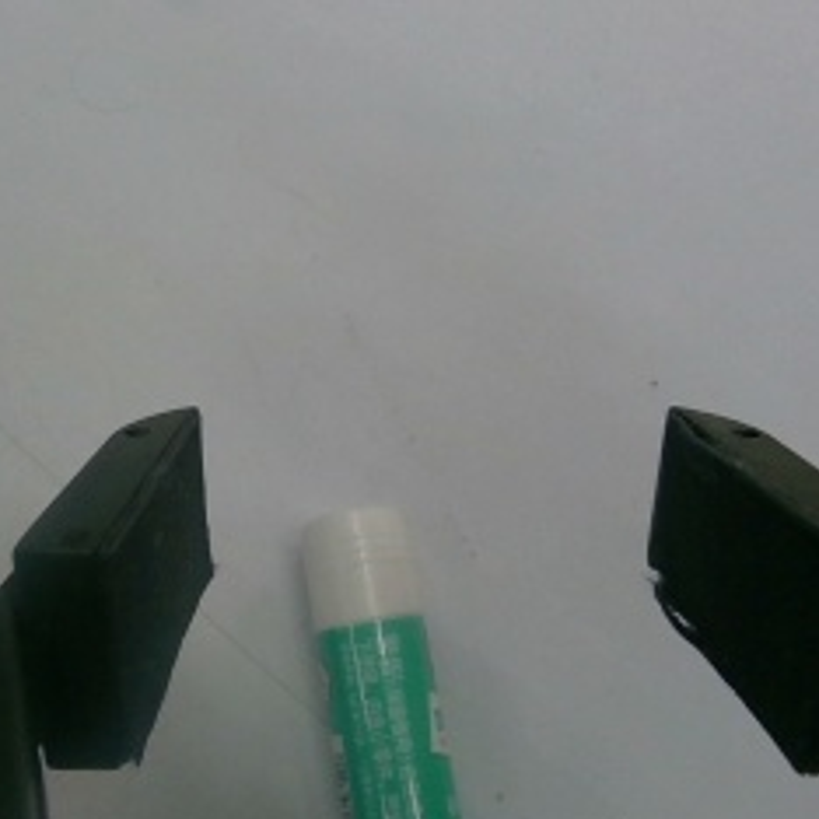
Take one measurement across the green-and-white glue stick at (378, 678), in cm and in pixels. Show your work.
Real size ≈ 2.3 cm
Endpoints: (328, 687), (431, 669)
Size in the image = √((431 - 328)² + (687 - 669)²) = 105 px
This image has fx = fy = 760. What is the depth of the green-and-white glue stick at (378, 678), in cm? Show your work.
Depth = focal length × real size / size in the image = 760 × 2.3 / 105 = 16.6 cm
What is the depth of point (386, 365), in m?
0.220
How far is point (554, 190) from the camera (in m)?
0.243
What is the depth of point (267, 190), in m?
0.239
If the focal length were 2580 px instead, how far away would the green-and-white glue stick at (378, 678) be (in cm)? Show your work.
Depth = focal length × real size / size in the image = 2580 × 2.3 / 105 = 56.5 cm
